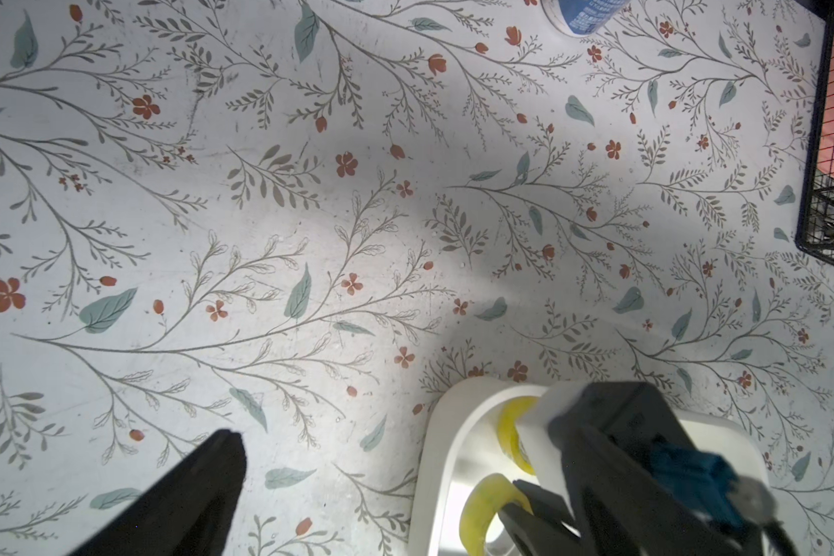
Please report the distance between the lens and the tape roll at column 496, row 491. Answer in centimetres.
Answer:
The camera sees the tape roll at column 496, row 491 at a depth of 19.7cm.
Before approaching the tape roll at column 496, row 491, how far must I move horizontally and vertically to be lined up, in centimetres?
Answer:
Getting the TCP in line with the tape roll at column 496, row 491 takes 5.6cm to the right and 11.7cm down.
